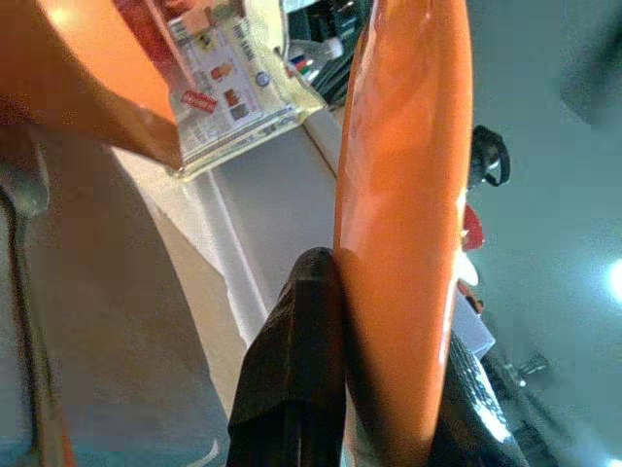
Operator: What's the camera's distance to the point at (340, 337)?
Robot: It's 6.6 cm away.
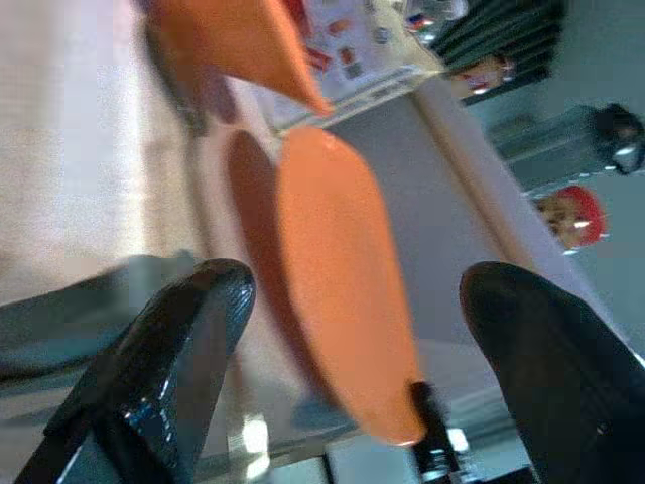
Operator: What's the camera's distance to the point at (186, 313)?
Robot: It's 7.1 cm away.
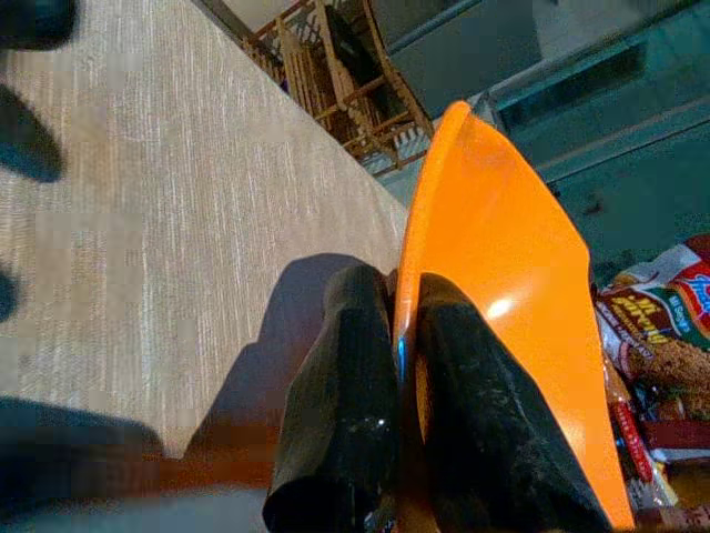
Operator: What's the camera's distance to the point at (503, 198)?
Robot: It's 16.6 cm away.
